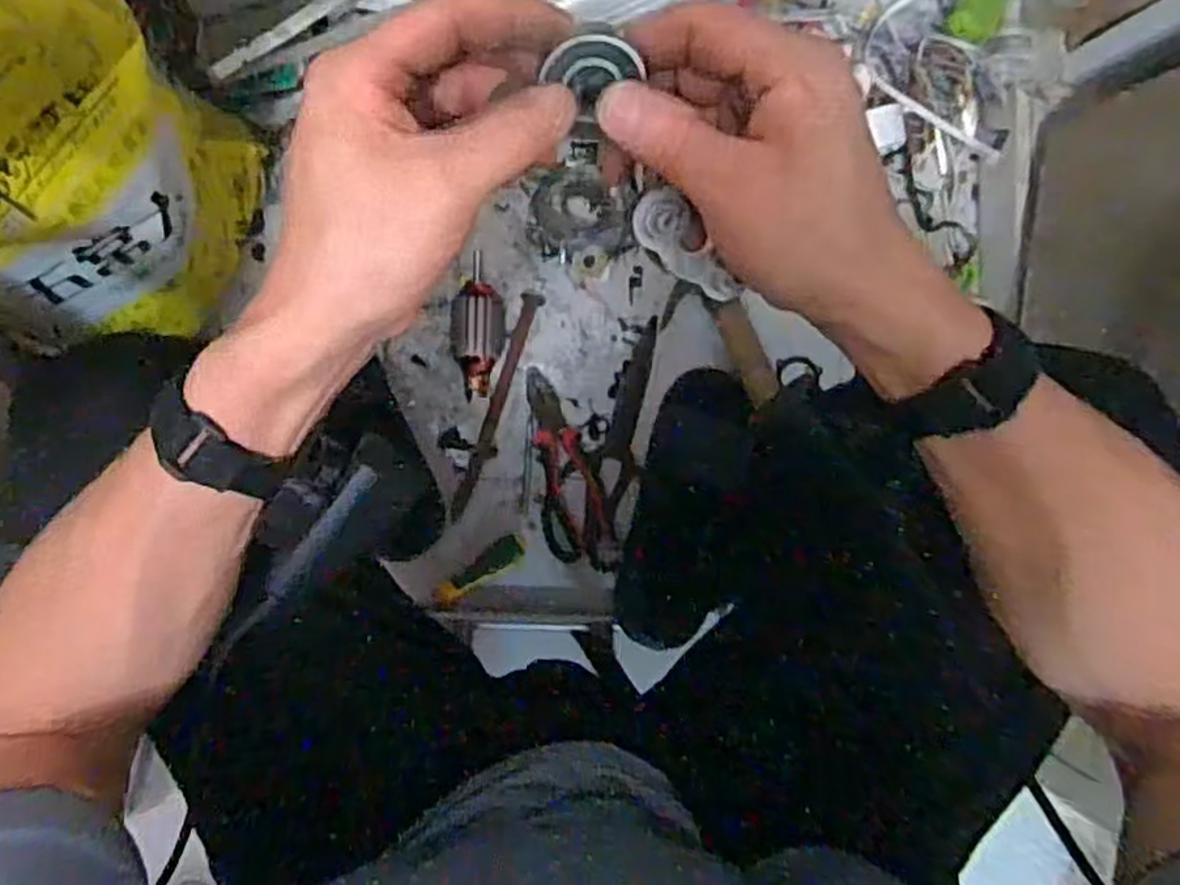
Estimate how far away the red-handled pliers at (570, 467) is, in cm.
86.8
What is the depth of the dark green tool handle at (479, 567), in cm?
86.0
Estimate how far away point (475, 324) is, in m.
0.82
